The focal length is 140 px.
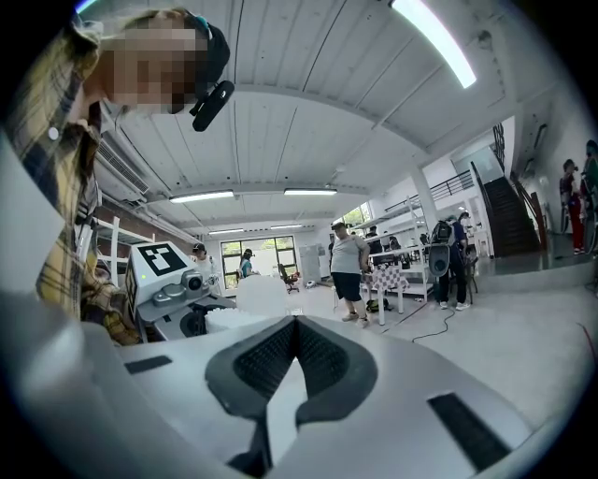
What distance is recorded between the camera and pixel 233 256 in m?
4.871

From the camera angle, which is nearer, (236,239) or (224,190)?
(224,190)

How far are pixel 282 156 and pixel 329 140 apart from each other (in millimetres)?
798

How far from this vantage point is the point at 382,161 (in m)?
2.425

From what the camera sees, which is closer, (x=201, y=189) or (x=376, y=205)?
(x=201, y=189)

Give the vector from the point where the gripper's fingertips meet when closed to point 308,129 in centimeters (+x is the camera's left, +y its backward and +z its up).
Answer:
(-14.5, -153.0, 166.2)

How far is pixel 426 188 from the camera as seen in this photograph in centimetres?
210.0

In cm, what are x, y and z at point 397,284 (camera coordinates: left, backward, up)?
(-148.9, -184.4, -59.0)

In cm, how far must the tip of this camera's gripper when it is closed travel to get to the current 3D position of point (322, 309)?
314.3

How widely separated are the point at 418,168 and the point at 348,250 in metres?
2.395

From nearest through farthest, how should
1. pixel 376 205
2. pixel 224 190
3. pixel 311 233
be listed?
pixel 224 190
pixel 311 233
pixel 376 205

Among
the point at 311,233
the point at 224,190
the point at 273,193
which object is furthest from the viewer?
the point at 311,233

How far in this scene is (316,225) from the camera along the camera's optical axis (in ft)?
18.121

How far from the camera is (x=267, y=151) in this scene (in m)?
1.946

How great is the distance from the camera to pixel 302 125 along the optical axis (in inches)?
61.56

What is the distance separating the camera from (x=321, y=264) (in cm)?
559.6

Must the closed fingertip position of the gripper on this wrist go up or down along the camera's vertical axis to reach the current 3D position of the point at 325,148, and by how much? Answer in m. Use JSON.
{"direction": "up", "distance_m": 1.662}

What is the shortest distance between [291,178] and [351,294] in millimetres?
2479

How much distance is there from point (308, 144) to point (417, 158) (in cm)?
227.5

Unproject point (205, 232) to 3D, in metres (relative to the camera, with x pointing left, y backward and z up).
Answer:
(3.366, -4.532, 0.476)

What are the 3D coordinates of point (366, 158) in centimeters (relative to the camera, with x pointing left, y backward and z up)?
(-132.6, -235.4, 170.3)

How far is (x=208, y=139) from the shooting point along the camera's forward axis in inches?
57.21

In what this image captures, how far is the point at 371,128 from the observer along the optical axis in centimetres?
144.8

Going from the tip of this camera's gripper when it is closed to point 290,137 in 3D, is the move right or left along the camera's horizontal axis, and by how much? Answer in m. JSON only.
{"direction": "left", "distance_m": 0.119}

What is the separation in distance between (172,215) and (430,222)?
607.5 centimetres

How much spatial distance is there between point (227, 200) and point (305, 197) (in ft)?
6.562

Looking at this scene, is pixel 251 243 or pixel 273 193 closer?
pixel 273 193
